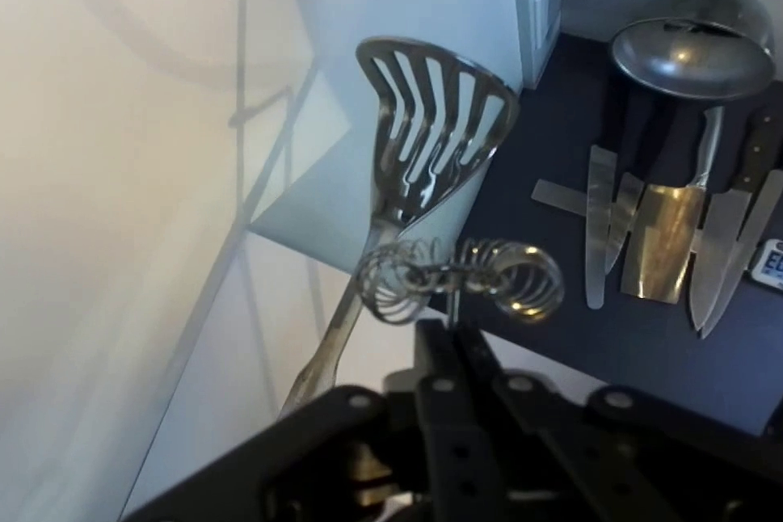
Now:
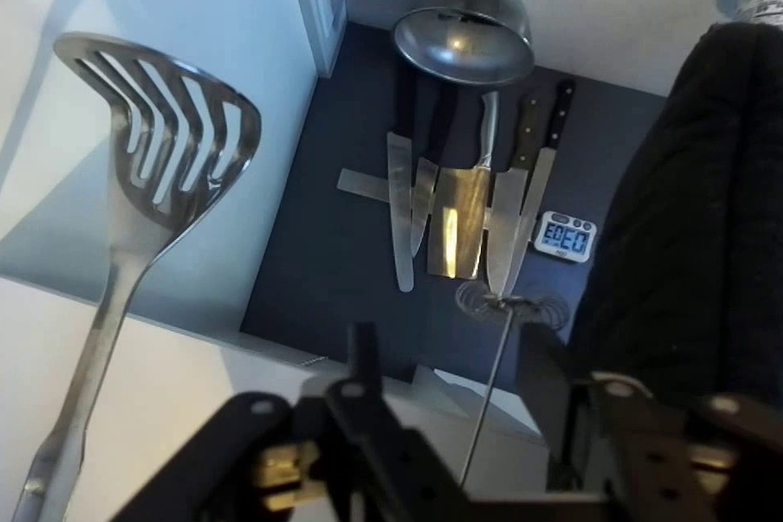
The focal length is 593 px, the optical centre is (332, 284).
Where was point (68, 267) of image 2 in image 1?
[304, 239]
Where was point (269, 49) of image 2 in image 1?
[484, 59]
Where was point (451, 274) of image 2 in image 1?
[646, 295]
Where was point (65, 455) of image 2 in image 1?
[322, 377]
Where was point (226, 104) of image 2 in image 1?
[491, 97]
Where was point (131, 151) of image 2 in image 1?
[392, 137]
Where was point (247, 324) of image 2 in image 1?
hidden
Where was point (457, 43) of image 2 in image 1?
[682, 55]
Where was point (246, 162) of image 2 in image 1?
[491, 151]
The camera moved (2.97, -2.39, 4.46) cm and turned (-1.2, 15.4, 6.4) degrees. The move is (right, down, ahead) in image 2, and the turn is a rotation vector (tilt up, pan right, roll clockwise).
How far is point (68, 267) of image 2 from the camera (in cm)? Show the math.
Match in image 1: (304, 239)
Lens distortion: small
Corrected for the turn = (304, 239) rotated by (1.2, -15.4, -6.4) degrees = (132, 237)
Disparity in x = 132 - 68 = 64 px
Pixels from centre = 132 - 332 = -200 px
Depth = (focal length · move right - pixels from centre · move ahead) / disparity = (593 · 2.97 - (-200) · 4.46) / 64 = (1761.21 - (-892)) / 64 = 2653.21 / 64 = 41.5 cm
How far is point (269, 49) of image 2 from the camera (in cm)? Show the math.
Match in image 1: (484, 59)
Lens distortion: small
Corrected for the turn = (484, 59) rotated by (1.2, -15.4, -6.4) degrees = (296, 44)
Disparity in x = 296 - 269 = 27 px
Pixels from centre = 296 - 332 = -36 px
Depth = (focal length · move right - pixels from centre · move ahead) / disparity = (593 · 2.97 - (-36) · 4.46) / 27 = (1761.21 - (-160.56)) / 27 = 1921.77 / 27 = 71.2 cm
